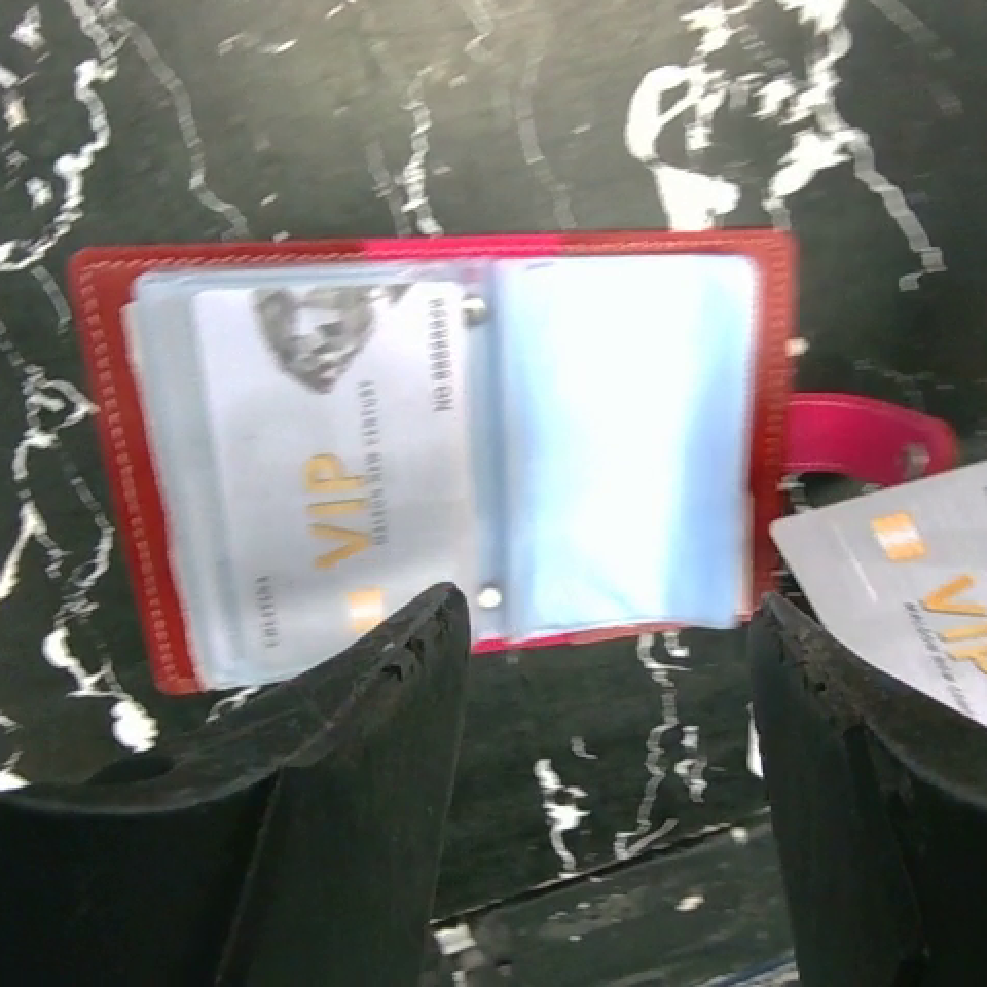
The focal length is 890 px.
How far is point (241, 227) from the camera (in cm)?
18.8
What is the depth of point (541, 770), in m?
0.25
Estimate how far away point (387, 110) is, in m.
0.19
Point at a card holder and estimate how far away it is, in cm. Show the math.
Position in the image: (432, 443)
Endpoints: (116, 471), (784, 451)
Size in the image = √((784 - 116)² + (471 - 451)²) = 668 px
Physical size ≈ 15.9 cm
Depth = focal length · physical size / size in the image = 890 · 15.9 / 668 = 21.2 cm
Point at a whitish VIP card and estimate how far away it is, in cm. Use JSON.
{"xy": [317, 484], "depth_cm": 19.6}
